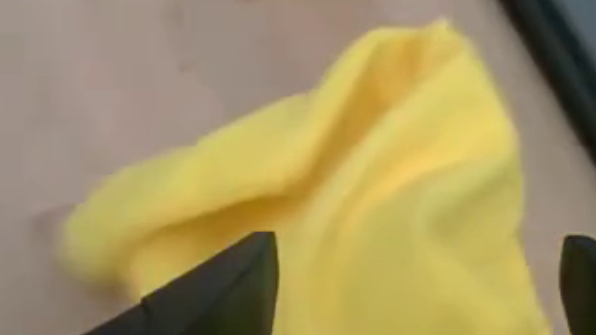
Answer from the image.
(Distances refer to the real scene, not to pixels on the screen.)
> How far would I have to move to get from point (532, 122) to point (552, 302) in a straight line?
roughly 3.4 inches
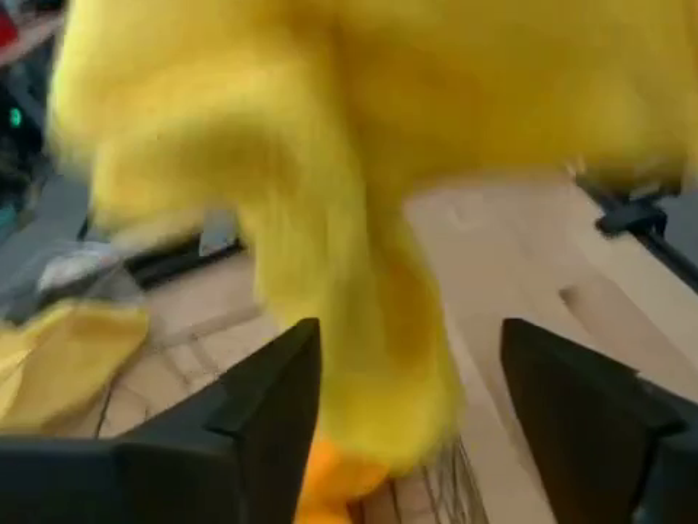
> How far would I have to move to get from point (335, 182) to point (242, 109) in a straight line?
roughly 1.2 inches
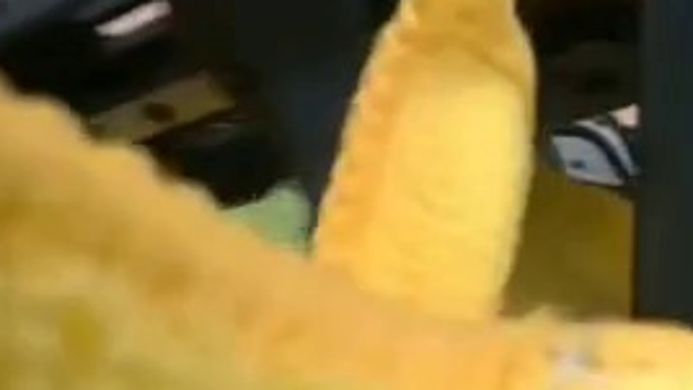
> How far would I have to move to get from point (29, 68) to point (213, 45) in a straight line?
roughly 2.2 inches
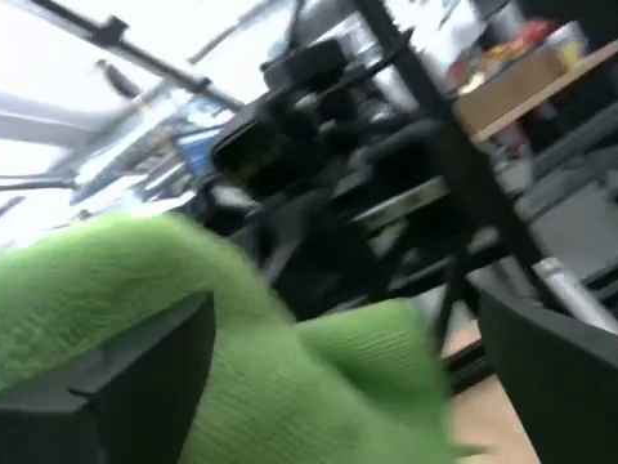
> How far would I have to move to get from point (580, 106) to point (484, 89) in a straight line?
roughly 32.2 inches
